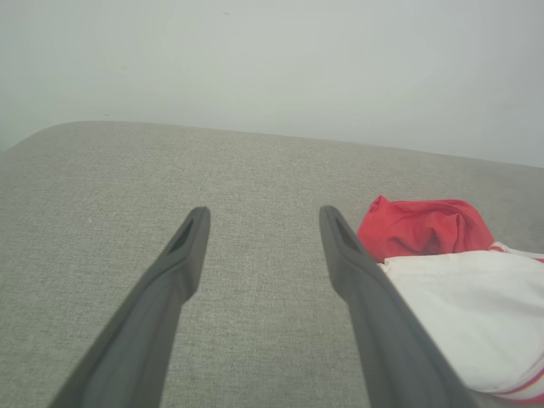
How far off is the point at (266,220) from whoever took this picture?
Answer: 290 mm.
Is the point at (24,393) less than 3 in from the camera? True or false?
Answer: False.
